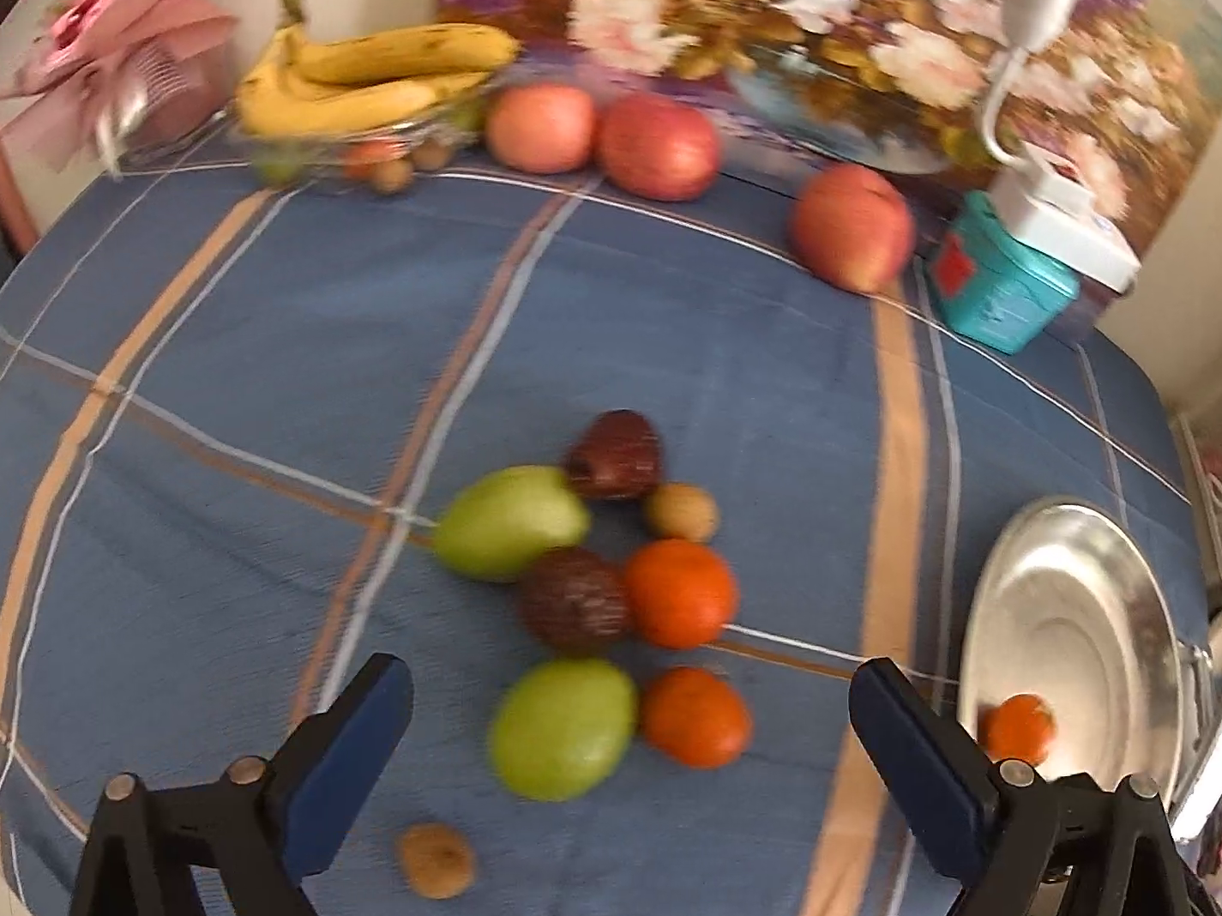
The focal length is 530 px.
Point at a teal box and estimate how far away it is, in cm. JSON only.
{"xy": [1001, 292], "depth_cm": 24.9}
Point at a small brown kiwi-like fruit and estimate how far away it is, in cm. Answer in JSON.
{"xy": [434, 858], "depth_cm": 13.0}
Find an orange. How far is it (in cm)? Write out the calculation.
Pixel: (682, 587)
Edges: (668, 539), (697, 645)
Size in pixels = sqrt((697 - 668)**2 + (645 - 539)**2) = 110 px
Actual size ~ 3.6 cm
Distance from the camera = focal length * actual size / size in pixels = 530 * 3.6 / 110 = 17.3 cm
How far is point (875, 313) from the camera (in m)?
0.28
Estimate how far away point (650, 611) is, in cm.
16.5
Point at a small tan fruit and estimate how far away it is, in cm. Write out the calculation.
Pixel: (677, 509)
Edges: (644, 506), (719, 516)
Size in pixels = sqrt((719 - 644)**2 + (516 - 506)**2) = 76 px
Actual size ~ 2.8 cm
Distance from the camera = focal length * actual size / size in pixels = 530 * 2.8 / 76 = 19.5 cm
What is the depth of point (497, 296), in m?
0.24
